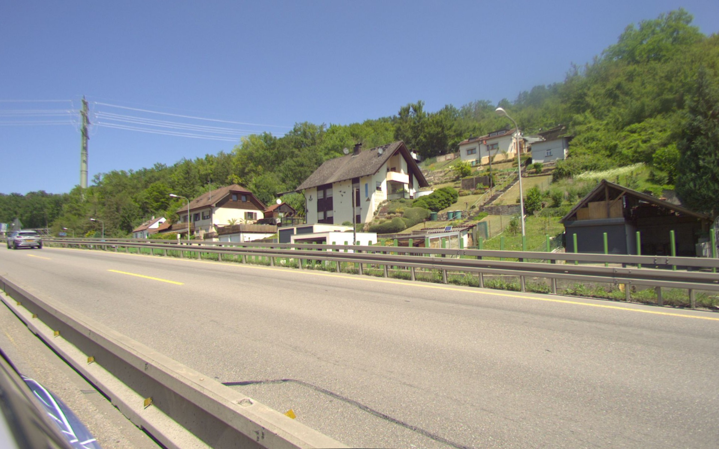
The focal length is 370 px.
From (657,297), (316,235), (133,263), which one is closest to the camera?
(657,297)

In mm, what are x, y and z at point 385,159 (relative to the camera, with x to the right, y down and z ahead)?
(3805, -7447, 44792)

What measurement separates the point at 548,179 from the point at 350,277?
144 ft

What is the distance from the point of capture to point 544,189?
1675 inches

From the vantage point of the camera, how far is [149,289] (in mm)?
9534

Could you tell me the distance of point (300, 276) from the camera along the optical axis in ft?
38.8

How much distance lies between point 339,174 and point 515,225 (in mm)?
25525

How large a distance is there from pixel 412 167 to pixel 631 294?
42581mm

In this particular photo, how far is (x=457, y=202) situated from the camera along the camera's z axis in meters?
47.1

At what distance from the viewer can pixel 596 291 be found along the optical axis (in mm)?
8787

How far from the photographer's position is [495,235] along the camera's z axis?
30449 mm

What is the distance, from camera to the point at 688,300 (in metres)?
7.07

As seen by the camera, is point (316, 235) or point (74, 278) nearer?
point (74, 278)

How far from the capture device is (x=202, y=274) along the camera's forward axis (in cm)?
1269

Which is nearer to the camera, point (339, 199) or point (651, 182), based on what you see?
point (651, 182)

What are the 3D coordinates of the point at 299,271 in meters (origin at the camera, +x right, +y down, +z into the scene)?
(-1.96, 1.67, 13.38)

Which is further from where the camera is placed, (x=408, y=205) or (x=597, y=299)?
(x=408, y=205)

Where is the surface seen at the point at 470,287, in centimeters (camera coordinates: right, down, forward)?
(289, 156, 929)

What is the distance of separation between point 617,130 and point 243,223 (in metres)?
52.1

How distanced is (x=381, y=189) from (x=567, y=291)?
120 ft

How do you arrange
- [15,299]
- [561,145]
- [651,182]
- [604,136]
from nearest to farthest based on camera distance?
[15,299], [651,182], [604,136], [561,145]

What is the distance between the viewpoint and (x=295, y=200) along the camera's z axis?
67.2 metres

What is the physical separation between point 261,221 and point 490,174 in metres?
32.5
